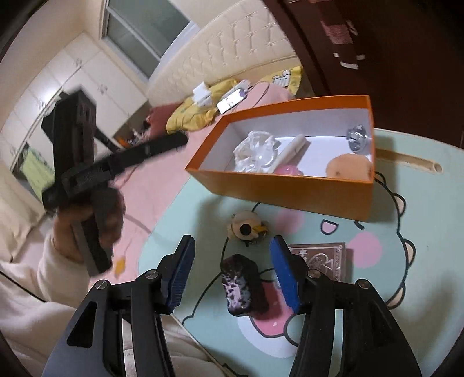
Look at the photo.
Is the toy at <247, 227> more than 1 in wide, edge to edge?
Yes.
Please compute the straight-line distance between the box at <324, 119> and the toy at <247, 227>. Answer in inches.
6 in.
